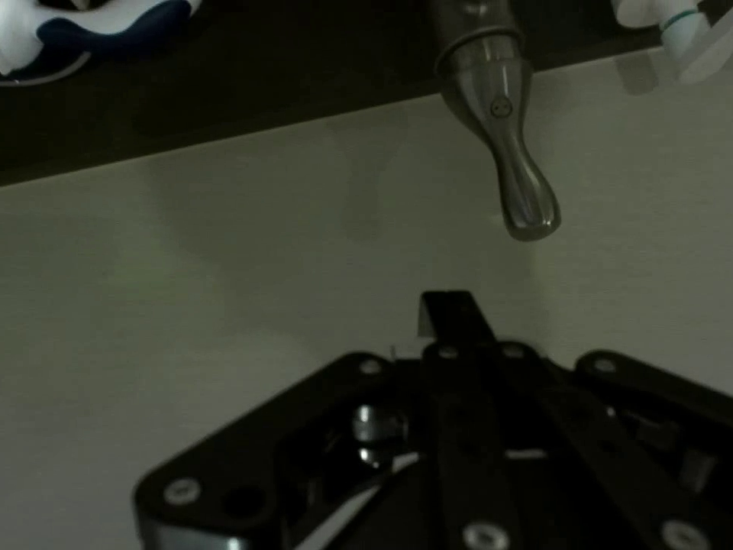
Q1. What distance is the surface at <647, 521> from the camera at?
A1. I'd estimate 7.3 cm.

Q2. Find the depth of the surface at <521, 153>.
A2. The depth is 28.1 cm.

Q3. What's the camera's distance to the surface at <327, 349>?
A3. The surface at <327, 349> sits about 39.8 cm away.

